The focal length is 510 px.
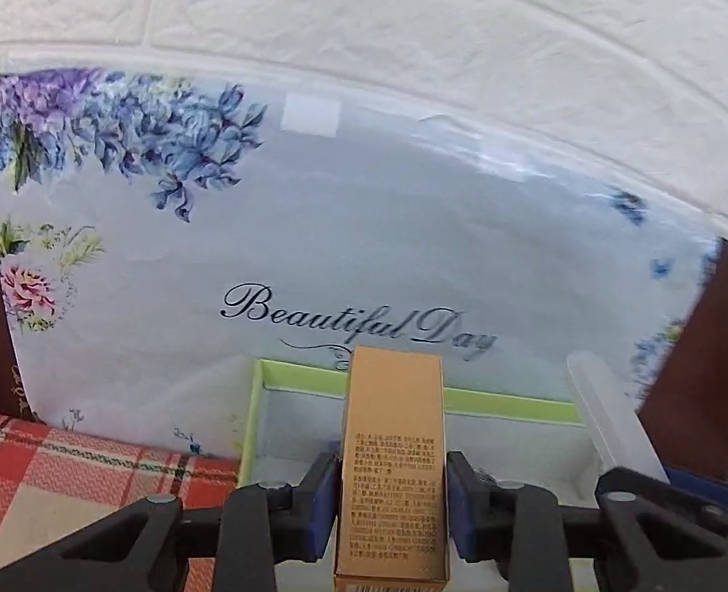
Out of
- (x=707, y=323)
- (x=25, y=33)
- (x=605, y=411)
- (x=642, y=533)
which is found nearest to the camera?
(x=642, y=533)

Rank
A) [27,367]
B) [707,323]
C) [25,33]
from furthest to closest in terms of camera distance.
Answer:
[707,323] > [27,367] > [25,33]

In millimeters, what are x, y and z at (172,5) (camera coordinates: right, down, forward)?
(-105, -160, 231)

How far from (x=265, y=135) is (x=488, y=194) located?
0.124 m

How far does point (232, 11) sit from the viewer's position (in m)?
0.237

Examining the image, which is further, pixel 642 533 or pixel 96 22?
pixel 96 22

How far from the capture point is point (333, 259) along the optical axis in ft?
0.937

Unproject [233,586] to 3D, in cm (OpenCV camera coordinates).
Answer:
(-2.0, 4.2, 6.4)

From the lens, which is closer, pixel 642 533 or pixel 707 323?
pixel 642 533

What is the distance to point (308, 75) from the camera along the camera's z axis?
0.259 m

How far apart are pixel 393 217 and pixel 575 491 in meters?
0.278

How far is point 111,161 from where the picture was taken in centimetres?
24.6

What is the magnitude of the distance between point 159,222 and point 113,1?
5.27 inches

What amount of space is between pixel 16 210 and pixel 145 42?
0.122 m

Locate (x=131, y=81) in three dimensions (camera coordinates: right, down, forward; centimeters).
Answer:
(-12.4, -11.6, 23.5)

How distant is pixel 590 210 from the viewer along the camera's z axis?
0.927 feet

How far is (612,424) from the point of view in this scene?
6.63 inches

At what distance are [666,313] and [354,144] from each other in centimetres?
24.9

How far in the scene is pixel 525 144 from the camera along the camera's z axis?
0.925 ft

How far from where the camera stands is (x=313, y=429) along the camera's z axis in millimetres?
337

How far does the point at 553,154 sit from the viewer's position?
11.21 inches

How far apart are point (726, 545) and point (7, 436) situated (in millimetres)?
412

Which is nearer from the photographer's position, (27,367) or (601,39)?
(601,39)
